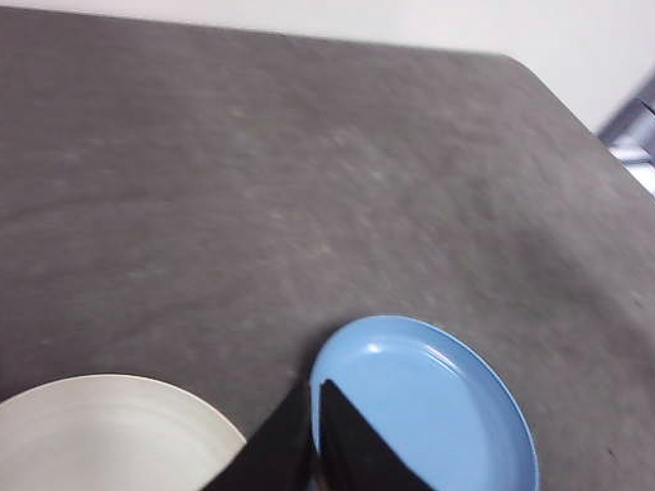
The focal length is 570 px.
The camera sees the white plate located at <67, 468> at a depth of 13.6 in.
A straight line from the blue plate located at <433, 418> to the spot at pixel <525, 9> would be 33.0 in long.
When the blue plate located at <433, 418> and the spot at pixel <237, 72> are compared by camera distance, the farther is the spot at pixel <237, 72>.
